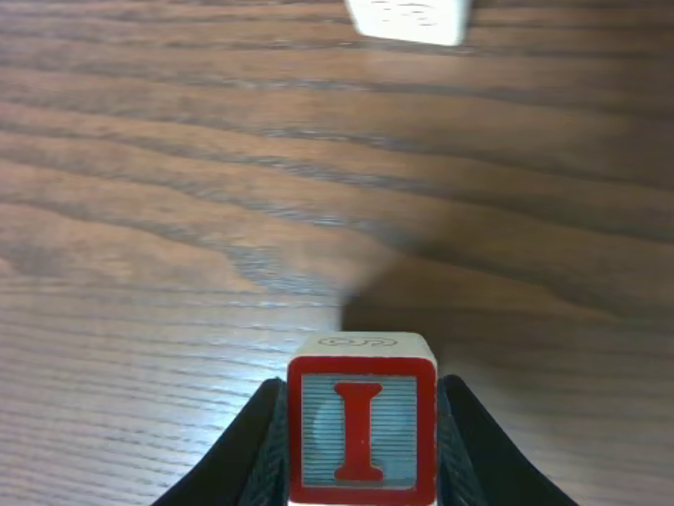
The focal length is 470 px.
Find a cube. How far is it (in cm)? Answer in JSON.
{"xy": [361, 375], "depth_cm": 7.9}
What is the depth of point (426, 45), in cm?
13.3
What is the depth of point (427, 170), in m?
0.13
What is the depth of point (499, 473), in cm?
6.2
